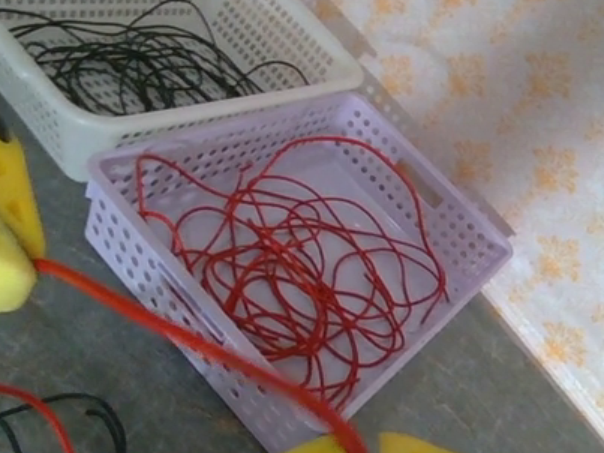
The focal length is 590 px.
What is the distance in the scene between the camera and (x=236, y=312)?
489 millimetres

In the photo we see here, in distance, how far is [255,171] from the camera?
2.005ft

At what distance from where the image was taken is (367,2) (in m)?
0.705

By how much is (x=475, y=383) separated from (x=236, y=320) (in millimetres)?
248

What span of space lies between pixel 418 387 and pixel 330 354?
93 mm

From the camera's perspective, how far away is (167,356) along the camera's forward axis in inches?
17.53

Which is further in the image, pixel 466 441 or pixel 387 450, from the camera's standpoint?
pixel 466 441

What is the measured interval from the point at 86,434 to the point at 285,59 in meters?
0.464

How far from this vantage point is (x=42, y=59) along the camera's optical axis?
581 millimetres

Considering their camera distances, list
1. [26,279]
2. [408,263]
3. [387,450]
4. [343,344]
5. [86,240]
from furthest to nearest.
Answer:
[408,263]
[343,344]
[86,240]
[26,279]
[387,450]

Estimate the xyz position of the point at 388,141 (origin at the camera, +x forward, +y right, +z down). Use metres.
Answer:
(0.642, 0.096, -0.093)

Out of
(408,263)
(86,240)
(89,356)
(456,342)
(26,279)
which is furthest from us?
(408,263)

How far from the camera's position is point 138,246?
0.429m

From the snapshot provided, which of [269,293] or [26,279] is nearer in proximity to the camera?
[26,279]

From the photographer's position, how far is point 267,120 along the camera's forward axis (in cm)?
55.9

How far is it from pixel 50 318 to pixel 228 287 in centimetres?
13.3

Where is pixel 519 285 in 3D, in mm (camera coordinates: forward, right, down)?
(628, 242, 66)

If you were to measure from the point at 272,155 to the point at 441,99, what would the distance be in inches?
8.03

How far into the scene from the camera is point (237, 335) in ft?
1.249

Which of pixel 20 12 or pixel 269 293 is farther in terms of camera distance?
pixel 20 12

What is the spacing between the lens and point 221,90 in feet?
2.210

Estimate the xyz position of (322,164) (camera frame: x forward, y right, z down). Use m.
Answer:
(0.671, 0.025, -0.071)

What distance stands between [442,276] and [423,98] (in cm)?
21.4
